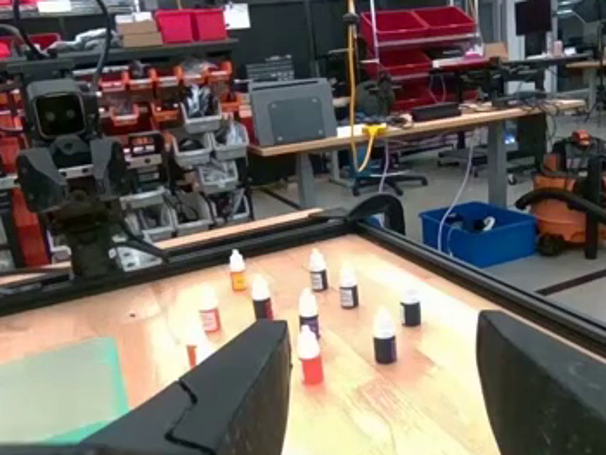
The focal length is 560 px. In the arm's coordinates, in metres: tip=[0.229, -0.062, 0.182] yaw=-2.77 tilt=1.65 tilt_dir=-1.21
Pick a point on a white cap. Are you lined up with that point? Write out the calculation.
White cap: pixel (307, 348)
Spot straight below the gripper: below the picture
Error right in the picture: about -0.050 m
Error up in the picture: about 0.308 m
Picture right, in the arm's axes = (cos(yaw), sin(yaw)) = (cos(-2.77), sin(-2.77)) = (-0.932, -0.363)
Picture up, in the arm's axes = (-sin(yaw), cos(yaw)) = (0.363, -0.932)
Move = error right * picture right + error up * picture up = -0.050 * (-0.932, -0.363) + 0.308 * (0.363, -0.932) = (0.158, -0.269) m
Goal = tip + move = (0.229, -0.062) + (0.158, -0.269) = (0.387, -0.331) m
Distance to move = sqrt(0.158^2 + (-0.269)^2) = 0.312 m
Lined up (within 0.02 m)? 0.312 >= 0.02, so no
